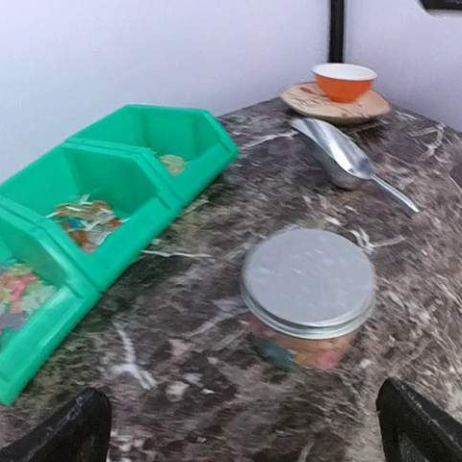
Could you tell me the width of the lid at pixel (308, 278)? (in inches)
3.2 inches
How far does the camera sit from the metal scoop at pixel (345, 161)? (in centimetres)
34.7 centimetres
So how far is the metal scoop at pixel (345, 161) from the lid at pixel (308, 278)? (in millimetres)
198 millimetres
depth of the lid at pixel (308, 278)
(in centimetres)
19.8 centimetres
